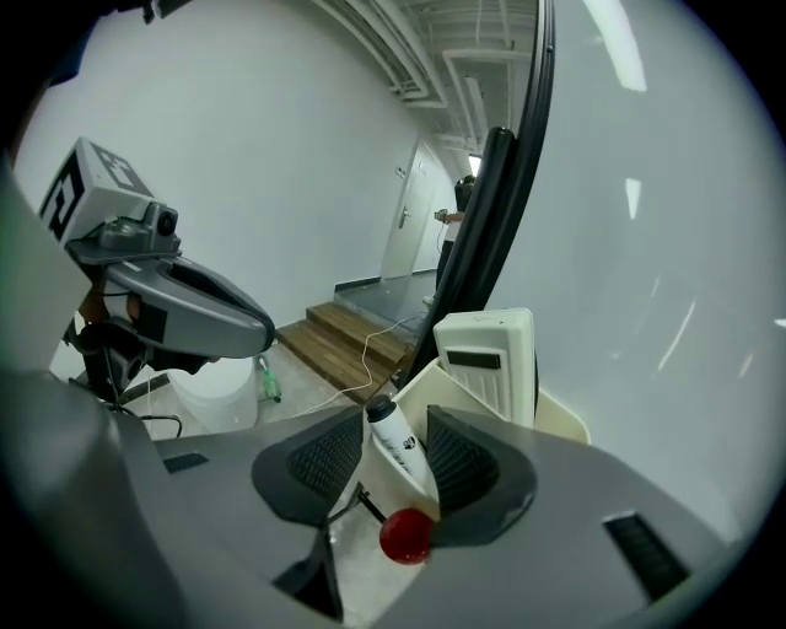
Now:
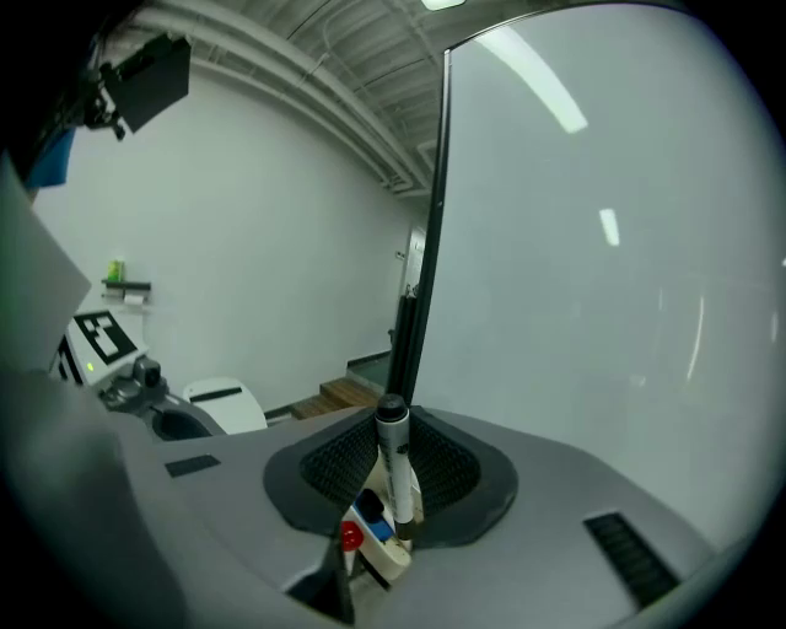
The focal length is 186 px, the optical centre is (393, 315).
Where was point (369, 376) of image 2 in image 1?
[357, 302]
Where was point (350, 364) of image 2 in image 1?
[338, 288]
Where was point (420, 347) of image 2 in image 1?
[521, 220]
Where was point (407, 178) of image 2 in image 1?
[422, 86]
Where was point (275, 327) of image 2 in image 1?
[257, 244]
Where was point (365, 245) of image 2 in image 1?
[364, 155]
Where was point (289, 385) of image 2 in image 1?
[274, 308]
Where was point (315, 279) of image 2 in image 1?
[303, 189]
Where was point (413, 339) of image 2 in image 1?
[509, 208]
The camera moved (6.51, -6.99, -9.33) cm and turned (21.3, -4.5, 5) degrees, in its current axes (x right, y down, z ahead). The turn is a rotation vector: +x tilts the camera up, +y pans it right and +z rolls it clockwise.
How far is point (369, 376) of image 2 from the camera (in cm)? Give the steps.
Same point in image 1: (357, 302)
Lens distortion: small
Corrected for the turn = (357, 302) rotated by (-21.3, 4.5, -5) degrees = (373, 375)
Disparity in x = 373 − 369 = 4 px, too small to triangulate
Depth by eye ≈ 197.0 cm
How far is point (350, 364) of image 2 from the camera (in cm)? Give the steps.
Same point in image 1: (338, 288)
Lens distortion: small
Corrected for the turn = (338, 288) rotated by (-21.3, 4.5, -5) degrees = (354, 362)
Disparity in x = 354 − 350 = 4 px, too small to triangulate
Depth by eye ≈ 206.8 cm
